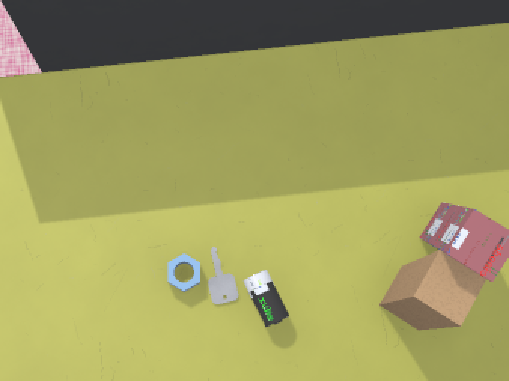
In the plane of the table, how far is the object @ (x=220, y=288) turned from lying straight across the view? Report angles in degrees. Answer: 77 deg
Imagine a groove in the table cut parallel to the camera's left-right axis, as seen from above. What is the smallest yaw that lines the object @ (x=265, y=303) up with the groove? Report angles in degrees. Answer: 63 deg
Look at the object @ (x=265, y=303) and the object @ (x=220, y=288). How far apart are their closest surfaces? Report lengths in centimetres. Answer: 0.9 cm
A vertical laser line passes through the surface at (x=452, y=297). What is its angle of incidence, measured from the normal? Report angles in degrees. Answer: 0 deg
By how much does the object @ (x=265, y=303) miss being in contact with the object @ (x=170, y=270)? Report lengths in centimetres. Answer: 4.3 cm
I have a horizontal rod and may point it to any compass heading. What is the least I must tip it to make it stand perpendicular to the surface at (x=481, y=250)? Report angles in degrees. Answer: 75 deg
